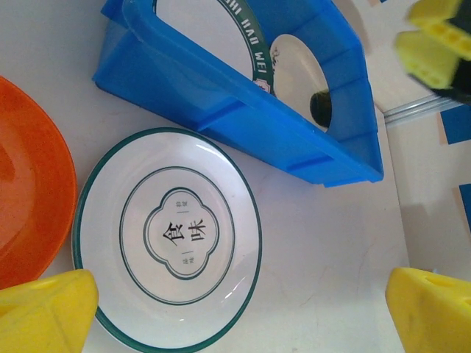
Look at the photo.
<question>Measure the sideways offset of the line drawing at <165, 235> from the jaws. (in millimetres) Use a full sentence.</question>
<answer>Lining my fingers up with the line drawing at <165, 235> takes a sideways move of 60 millimeters to the left.</answer>
<question>Distance of the orange plate at <29, 198> from the gripper fingertips, in millimetres? Use a full sentence.</question>
<answer>Right now, the orange plate at <29, 198> is 151 millimeters from the gripper tips.</answer>
